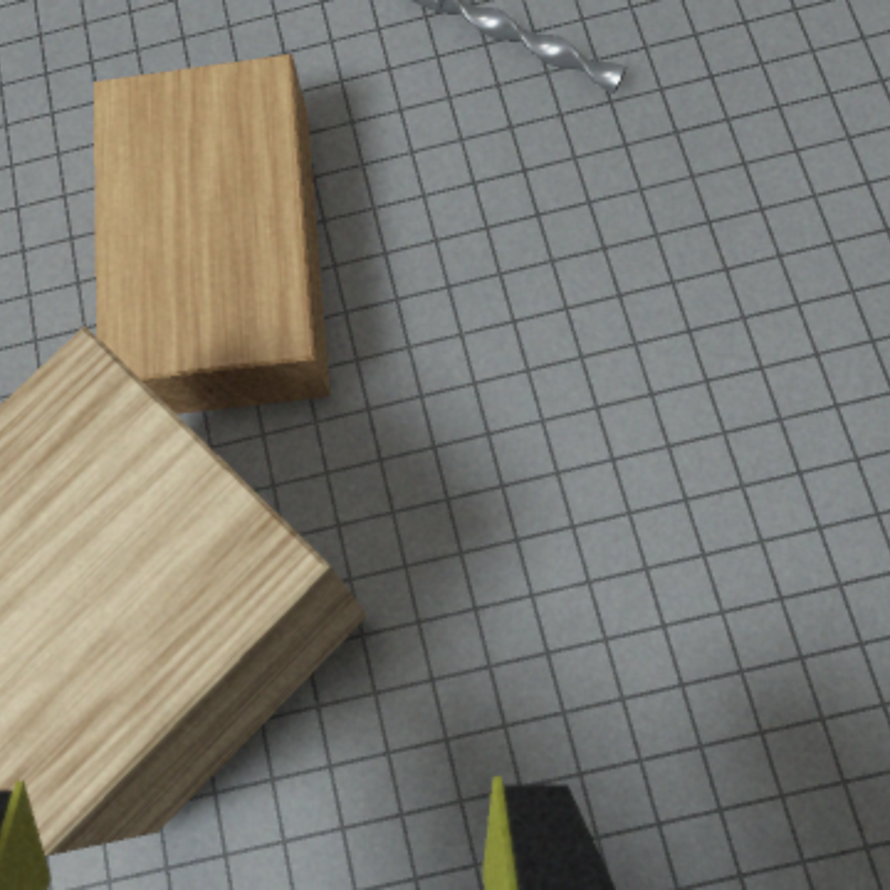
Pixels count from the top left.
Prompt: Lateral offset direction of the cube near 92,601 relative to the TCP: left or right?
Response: left

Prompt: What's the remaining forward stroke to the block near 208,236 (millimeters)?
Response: roughly 107mm

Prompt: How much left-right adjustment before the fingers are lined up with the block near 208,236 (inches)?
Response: left by 0.6in

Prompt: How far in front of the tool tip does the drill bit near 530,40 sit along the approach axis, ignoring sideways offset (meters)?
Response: roughly 0.150m

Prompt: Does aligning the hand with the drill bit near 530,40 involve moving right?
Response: yep

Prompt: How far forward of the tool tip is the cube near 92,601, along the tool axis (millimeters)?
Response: roughly 33mm

